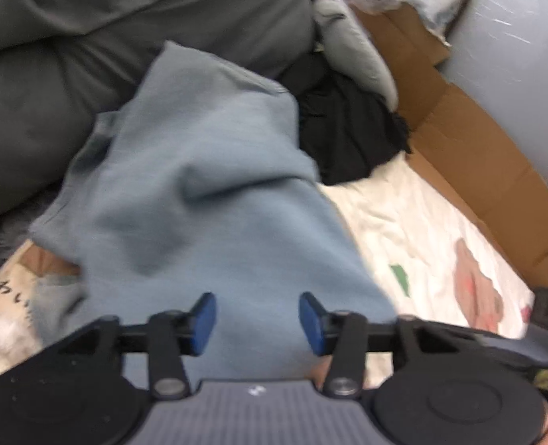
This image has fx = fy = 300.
Input: Depth reading at the big dark grey quilt at (80, 48)?
Output: About 0.233 m.
Input: Please tell me the depth of the cream printed bedsheet at (419, 227) as seen from the camera.
Output: It's about 0.507 m away.
Input: Quick check: how far is the cream printed bedsheet at (419, 227) from the big dark grey quilt at (80, 48)?
Output: They're about 0.601 m apart.
Input: Is the surface at (453, 20) out past 0.3 m from the camera? Yes or no?
Output: yes
Input: Straight-line distance, the surface at (196, 411) to the surface at (365, 31)?
Output: Roughly 0.815 m in a straight line.
Input: Range to the surface at (282, 50)?
Output: It's 0.440 m away.
Input: Checking: how far is the surface at (282, 50) from the surface at (48, 274)?
Output: Approximately 0.484 m.
